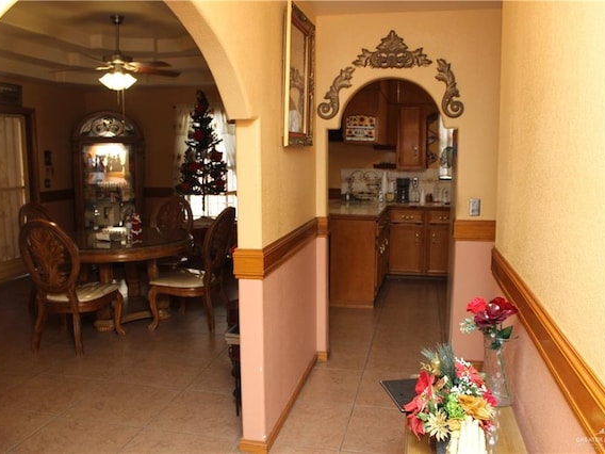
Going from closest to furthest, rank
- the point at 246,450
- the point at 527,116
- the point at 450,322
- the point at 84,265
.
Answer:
1. the point at 527,116
2. the point at 246,450
3. the point at 450,322
4. the point at 84,265

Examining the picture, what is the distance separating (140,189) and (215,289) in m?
3.11

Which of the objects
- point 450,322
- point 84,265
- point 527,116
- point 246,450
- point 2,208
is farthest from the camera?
point 2,208

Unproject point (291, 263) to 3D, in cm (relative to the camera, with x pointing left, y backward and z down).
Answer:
(7, -344, 22)

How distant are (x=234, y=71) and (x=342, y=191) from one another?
4903mm

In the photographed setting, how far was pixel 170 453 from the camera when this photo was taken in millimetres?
2909

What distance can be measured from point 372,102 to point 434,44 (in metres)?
1.88

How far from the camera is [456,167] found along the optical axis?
4.00 m

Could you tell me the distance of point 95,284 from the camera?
4.69 meters

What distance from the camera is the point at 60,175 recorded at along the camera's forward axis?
748 cm

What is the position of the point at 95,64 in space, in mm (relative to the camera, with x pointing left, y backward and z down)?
(2260, -6323, -1772)

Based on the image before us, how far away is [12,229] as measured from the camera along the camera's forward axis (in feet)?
22.5

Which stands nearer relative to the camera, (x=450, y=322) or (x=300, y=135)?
(x=300, y=135)

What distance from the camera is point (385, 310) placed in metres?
5.55

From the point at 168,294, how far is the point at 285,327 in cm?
206

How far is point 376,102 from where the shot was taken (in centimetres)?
572

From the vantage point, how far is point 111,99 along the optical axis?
7.79m

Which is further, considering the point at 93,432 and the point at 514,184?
the point at 93,432

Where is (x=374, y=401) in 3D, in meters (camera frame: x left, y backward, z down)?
(-0.44, -3.53, 1.05)

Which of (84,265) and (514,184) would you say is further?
(84,265)

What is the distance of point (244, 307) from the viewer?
113 inches

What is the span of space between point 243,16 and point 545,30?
1.31m

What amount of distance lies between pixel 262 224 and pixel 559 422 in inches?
64.9
